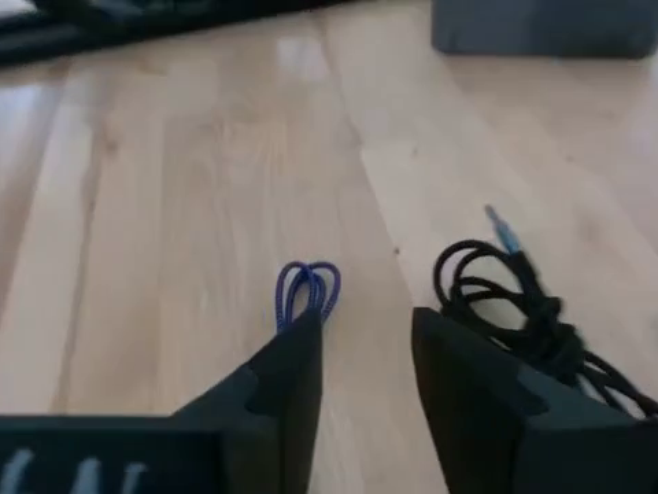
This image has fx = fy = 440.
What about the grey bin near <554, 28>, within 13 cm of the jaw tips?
No.

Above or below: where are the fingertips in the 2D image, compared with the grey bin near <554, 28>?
Below.

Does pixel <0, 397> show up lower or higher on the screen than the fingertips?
Lower.

